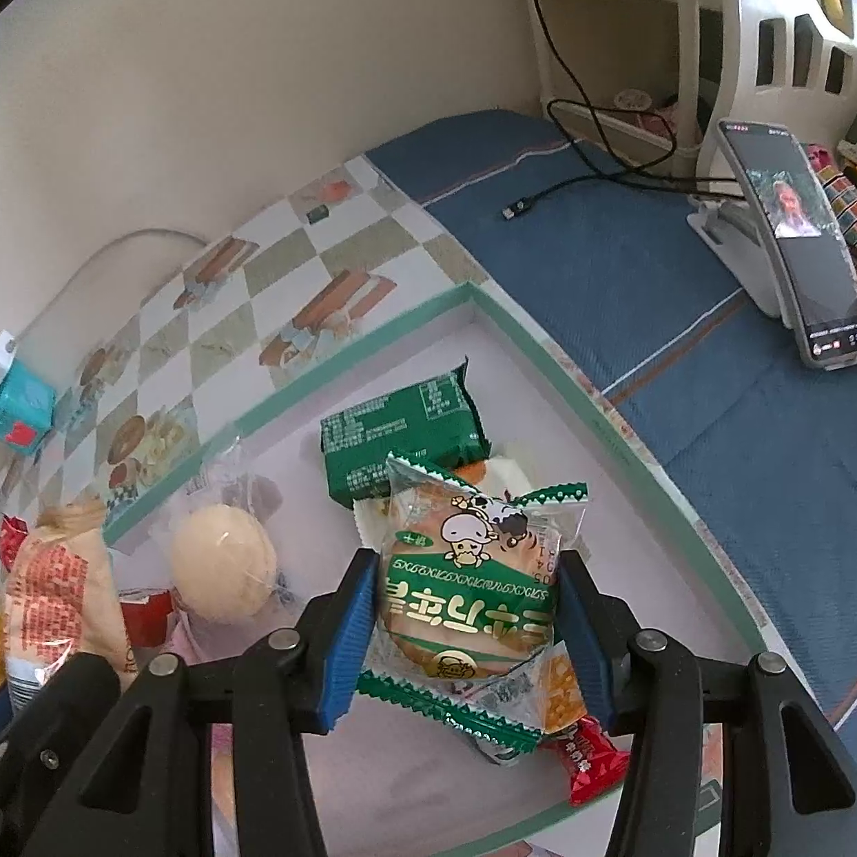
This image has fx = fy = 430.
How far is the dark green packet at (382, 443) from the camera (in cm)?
19.2
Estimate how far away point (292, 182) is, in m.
0.370
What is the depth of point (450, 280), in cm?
25.6
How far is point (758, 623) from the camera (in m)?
0.118
